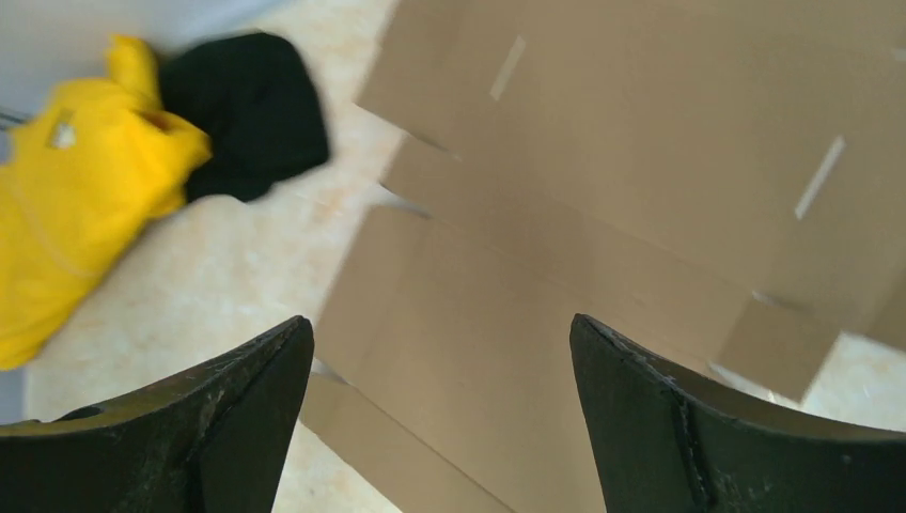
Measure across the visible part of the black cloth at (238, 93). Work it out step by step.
Physical size ≈ 19.0 cm
Edges: (225, 38), (264, 194)
Size in pixels = √((264 − 225)² + (194 − 38)²) = 161 px
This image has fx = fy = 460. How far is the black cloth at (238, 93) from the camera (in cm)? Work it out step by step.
Depth = focal length × physical size ÷ size in pixels = 460 × 19.0 ÷ 161 = 54.3 cm
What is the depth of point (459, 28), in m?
0.44
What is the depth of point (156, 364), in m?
0.56
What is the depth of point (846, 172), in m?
0.31
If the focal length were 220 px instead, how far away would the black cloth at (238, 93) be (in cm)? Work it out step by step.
Depth = focal length × physical size ÷ size in pixels = 220 × 19.0 ÷ 161 = 26.0 cm
